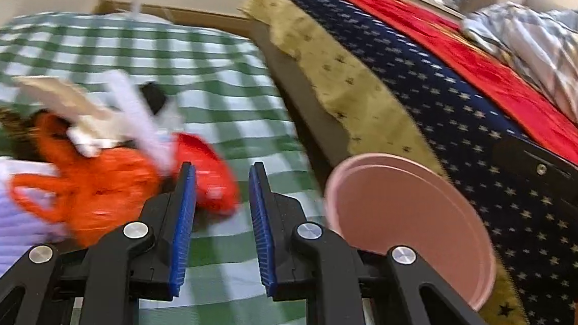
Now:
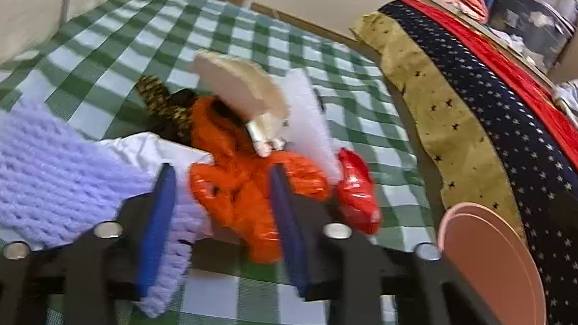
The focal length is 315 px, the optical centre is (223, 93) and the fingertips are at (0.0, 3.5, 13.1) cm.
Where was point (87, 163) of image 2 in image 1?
out of view
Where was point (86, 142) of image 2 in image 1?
out of view
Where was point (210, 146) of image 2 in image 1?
[52, 157]
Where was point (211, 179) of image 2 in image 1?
[39, 185]
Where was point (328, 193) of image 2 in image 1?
[157, 178]
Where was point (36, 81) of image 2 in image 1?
out of view
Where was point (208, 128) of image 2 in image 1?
[49, 141]
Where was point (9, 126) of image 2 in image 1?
out of view
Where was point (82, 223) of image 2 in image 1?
out of view
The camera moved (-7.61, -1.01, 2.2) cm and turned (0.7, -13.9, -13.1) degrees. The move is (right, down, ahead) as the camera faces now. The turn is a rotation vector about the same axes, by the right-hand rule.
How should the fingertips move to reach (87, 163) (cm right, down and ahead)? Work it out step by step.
In image 1: out of view, so can't triangulate
Depth ~ 16.8 cm
Right of the camera ~ -7.9 cm
Down from the camera ~ 4.1 cm
Offset = (right, down, depth) - fingertips = (-7.9, 4.1, 16.8) - (0.0, 3.5, 13.1) = (-7.9, 0.6, 3.7) cm
Between the fingers? no
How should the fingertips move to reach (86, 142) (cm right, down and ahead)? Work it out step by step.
In image 1: out of view, so can't triangulate
Depth ~ 17.1 cm
Right of the camera ~ -8.1 cm
Down from the camera ~ 2.9 cm
Offset = (right, down, depth) - fingertips = (-8.1, 2.9, 17.1) - (0.0, 3.5, 13.1) = (-8.1, -0.6, 4.0) cm
Between the fingers? no
